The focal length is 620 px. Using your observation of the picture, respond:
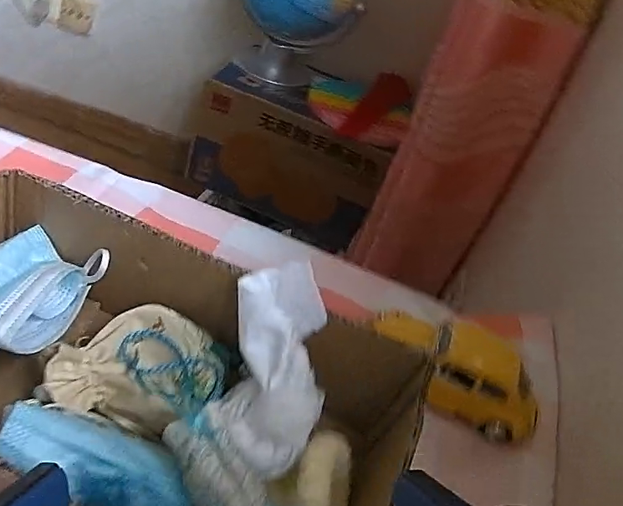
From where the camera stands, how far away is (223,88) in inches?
38.56

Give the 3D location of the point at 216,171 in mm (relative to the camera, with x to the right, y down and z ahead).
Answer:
(-162, -143, 1063)

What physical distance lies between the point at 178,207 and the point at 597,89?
432 millimetres

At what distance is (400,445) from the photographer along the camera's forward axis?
0.804ft

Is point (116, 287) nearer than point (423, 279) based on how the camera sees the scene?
Yes

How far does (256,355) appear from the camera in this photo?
25.4cm

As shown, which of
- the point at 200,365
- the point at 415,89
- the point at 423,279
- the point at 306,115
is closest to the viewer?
the point at 200,365

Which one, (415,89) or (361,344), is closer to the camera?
(361,344)

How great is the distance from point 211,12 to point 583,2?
2.440ft

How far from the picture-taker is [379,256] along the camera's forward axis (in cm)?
86.6

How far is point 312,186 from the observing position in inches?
40.27

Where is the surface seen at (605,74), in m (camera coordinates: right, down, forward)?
(0.298, -0.186, 0.563)

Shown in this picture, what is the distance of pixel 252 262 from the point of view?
392mm

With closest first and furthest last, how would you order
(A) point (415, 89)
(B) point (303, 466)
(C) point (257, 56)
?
(B) point (303, 466), (C) point (257, 56), (A) point (415, 89)

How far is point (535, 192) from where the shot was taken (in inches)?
26.13

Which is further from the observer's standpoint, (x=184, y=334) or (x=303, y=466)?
(x=184, y=334)

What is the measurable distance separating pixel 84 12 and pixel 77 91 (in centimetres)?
19.5

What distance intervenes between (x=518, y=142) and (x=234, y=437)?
0.610 meters

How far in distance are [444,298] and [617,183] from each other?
0.443 meters

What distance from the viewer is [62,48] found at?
4.146 feet

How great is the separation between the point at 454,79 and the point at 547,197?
183 mm

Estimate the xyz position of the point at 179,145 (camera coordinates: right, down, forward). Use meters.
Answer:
(-0.280, -0.237, 1.315)

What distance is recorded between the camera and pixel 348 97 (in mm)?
1043
